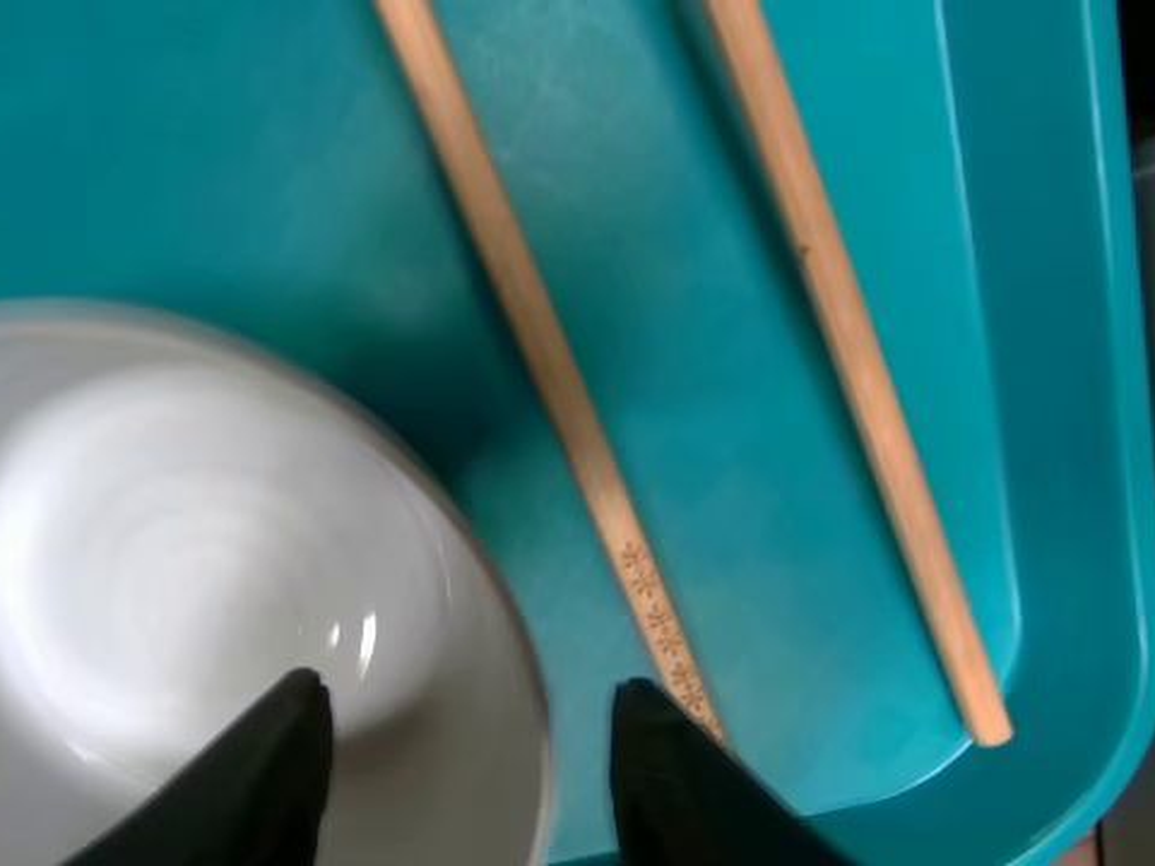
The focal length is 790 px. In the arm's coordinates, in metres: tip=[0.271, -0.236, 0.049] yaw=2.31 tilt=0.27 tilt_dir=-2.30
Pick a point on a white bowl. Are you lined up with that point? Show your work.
White bowl: pixel (63, 578)
Where the gripper would land: (474, 603)
Offset right in the image ≈ -0.071 m
Offset up in the image ≈ 0.001 m
Image right, in the arm's axes = (cos(yaw), sin(yaw)) = (cos(2.31), sin(2.31)) = (-0.674, 0.739)
Image up, in the arm's axes = (-sin(yaw), cos(yaw)) = (-0.739, -0.674)
Move = offset right × image right + offset up × image up = -0.071 × (-0.674, 0.739) + 0.001 × (-0.739, -0.674) = (0.047, -0.053) m
New position = tip + move = (0.271, -0.236) + (0.047, -0.053) = (0.318, -0.289) m
Length of the move = √(0.047² + (-0.053)²) = 0.071 m
Lined up (within 0.02 m)? 0.071 ≥ 0.02, so no
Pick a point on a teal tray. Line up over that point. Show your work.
Teal tray: pixel (184, 145)
Where the gripper would land: (474, 603)
Offset right in the image ≈ -0.051 m
Offset up in the image ≈ 0.075 m
Image right, in the arm's axes = (cos(yaw), sin(yaw)) = (cos(2.31), sin(2.31)) = (-0.674, 0.739)
Image up, in the arm's axes = (-sin(yaw), cos(yaw)) = (-0.739, -0.674)
Move = offset right × image right + offset up × image up = -0.051 × (-0.674, 0.739) + 0.075 × (-0.739, -0.674) = (-0.021, -0.088) m
New position = tip + move = (0.271, -0.236) + (-0.021, -0.088) = (0.250, -0.324) m
Length of the move = √((-0.021)² + (-0.088)²) = 0.090 m
Lined up before the move (within 0.02 m)? 0.090 ≥ 0.02, so no
